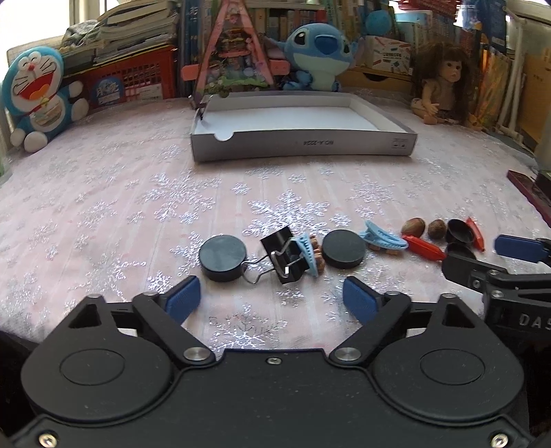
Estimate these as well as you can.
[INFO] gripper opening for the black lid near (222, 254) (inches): 1.3
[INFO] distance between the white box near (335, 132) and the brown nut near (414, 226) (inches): 6.2
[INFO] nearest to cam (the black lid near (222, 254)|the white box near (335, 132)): black lid
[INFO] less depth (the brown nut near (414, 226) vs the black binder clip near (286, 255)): black binder clip
